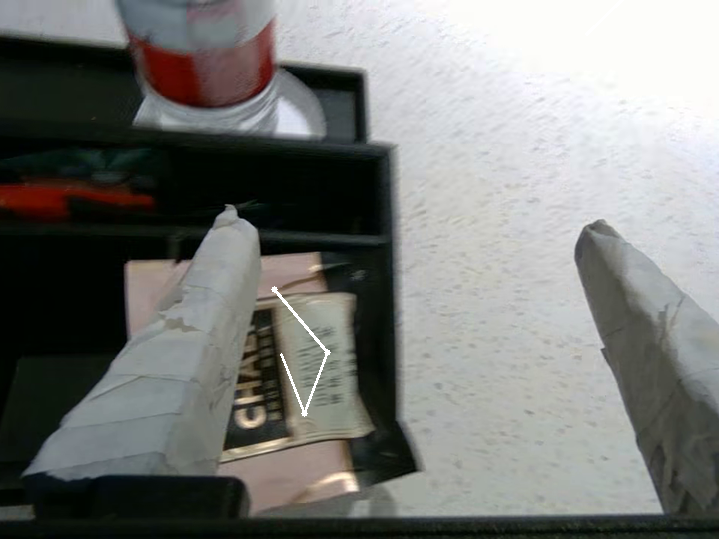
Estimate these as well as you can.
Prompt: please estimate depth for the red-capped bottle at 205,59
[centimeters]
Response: Close to 20.6 cm.

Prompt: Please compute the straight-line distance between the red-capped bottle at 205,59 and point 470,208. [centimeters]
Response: Just about 17.3 cm.

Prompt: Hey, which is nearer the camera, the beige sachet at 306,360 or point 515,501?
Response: The beige sachet at 306,360.

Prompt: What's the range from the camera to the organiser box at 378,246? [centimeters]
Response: 18.7 cm from the camera.

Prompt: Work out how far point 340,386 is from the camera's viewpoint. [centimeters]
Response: Its depth is about 17.3 cm.

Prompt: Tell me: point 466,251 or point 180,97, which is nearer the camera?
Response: point 180,97

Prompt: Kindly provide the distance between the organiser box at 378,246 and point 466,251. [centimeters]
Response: ~11.5 cm

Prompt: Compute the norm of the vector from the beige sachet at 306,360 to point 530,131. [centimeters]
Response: That's roughly 25.3 cm.

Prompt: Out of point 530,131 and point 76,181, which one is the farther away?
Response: Point 530,131, it's more distant.

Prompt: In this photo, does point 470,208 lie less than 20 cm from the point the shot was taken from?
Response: No.

